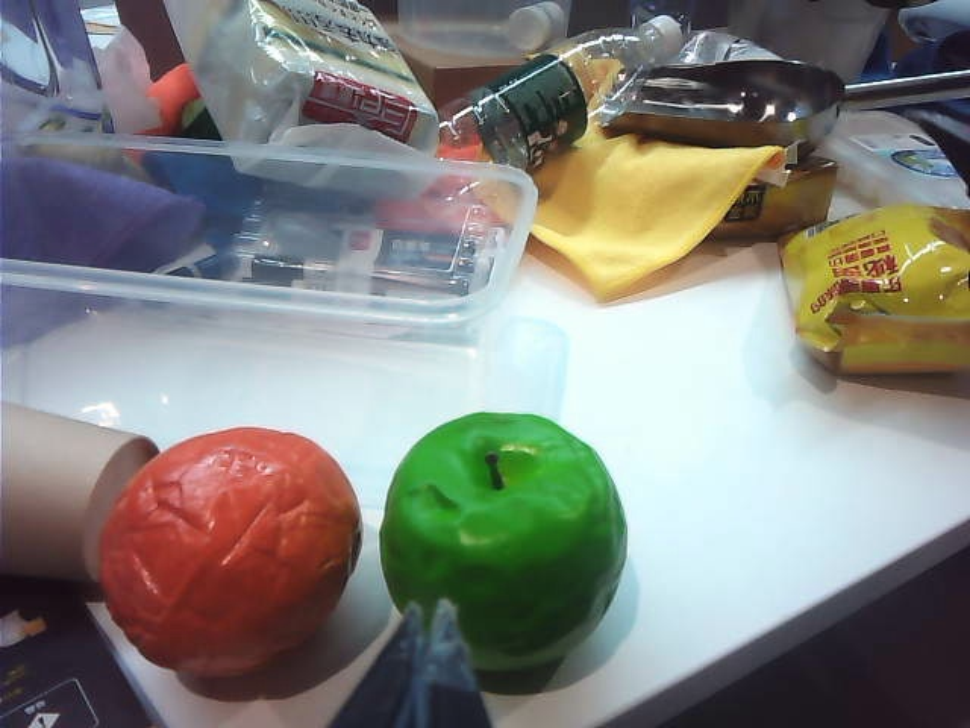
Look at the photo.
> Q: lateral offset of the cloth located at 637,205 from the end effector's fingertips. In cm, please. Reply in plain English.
Just about 9.9 centimeters to the right.
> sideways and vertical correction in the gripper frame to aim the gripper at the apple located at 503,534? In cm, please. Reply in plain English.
Go 1.0 centimeters to the right and 5.0 centimeters down.
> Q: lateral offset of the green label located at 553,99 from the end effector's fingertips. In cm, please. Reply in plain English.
Just about 4.2 centimeters to the right.
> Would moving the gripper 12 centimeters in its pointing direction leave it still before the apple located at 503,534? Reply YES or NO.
NO
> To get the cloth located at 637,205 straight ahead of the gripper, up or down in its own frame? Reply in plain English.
To aim directly at the cloth located at 637,205, the end effector must shift, in its own frame, down.
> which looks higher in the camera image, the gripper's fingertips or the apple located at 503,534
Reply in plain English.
The apple located at 503,534 is higher in the camera image.
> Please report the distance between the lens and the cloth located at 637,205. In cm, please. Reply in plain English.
Looks like 46.5 centimeters.
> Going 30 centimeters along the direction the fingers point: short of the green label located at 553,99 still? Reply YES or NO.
YES
